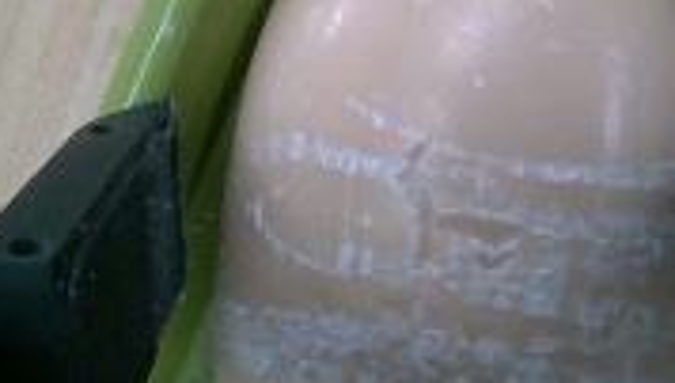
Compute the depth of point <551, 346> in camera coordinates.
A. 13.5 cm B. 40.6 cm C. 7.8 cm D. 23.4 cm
C.
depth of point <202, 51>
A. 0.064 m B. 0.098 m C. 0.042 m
B.
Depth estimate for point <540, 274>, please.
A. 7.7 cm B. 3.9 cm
A.
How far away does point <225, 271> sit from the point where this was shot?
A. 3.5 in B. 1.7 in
A.
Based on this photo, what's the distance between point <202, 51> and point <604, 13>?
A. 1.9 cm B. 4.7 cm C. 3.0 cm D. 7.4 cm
B.
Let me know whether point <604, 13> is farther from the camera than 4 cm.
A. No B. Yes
B.
